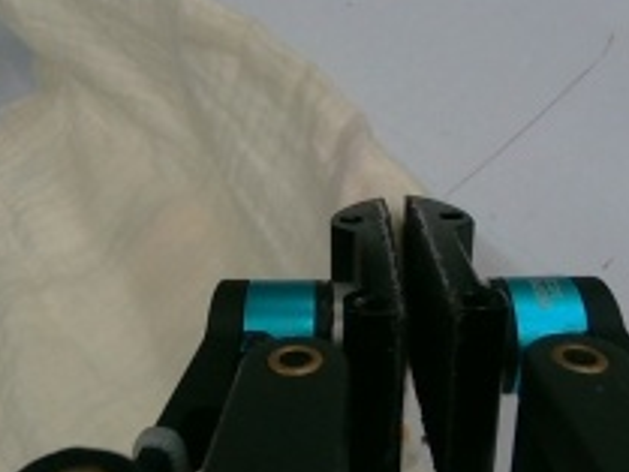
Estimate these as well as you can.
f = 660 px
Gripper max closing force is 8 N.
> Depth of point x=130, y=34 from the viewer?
Around 25.4 cm.
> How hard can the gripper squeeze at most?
It can squeeze with up to 8 N.
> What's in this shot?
A black two-jaw gripper with shiny blue parts is in front of a crumpled cream cloth on a pale surface.
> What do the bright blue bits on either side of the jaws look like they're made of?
They look like shiny coated metal.
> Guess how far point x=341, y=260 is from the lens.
10.5 cm or so.
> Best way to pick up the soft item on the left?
Pinch a raised wrinkle, then lift gently
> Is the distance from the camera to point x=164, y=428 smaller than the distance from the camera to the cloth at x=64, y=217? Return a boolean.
True
